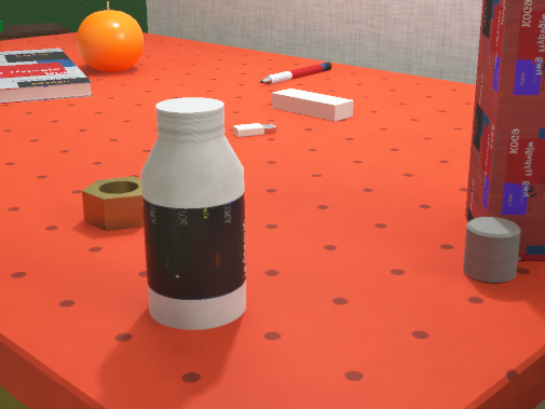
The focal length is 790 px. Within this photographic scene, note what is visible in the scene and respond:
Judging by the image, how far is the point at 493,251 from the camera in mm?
395

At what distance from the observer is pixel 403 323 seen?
364 millimetres

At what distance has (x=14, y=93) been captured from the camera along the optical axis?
801 millimetres

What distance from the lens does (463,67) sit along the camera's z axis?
0.974m

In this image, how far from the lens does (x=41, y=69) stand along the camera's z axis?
89.4cm

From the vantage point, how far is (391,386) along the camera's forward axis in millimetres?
315

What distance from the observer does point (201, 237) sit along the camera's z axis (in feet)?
1.129

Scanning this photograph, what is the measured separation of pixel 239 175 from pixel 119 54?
618mm

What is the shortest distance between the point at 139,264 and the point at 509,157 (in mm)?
204

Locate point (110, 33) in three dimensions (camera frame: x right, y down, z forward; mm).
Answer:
(-188, -198, 912)

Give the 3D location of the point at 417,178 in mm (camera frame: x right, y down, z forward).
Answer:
(104, -19, 564)

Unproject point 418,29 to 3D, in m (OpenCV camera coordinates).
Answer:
(0.187, -0.225, 1.007)

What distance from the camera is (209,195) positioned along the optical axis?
339 mm

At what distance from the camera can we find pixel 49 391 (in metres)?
0.331

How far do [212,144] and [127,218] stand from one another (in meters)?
0.149
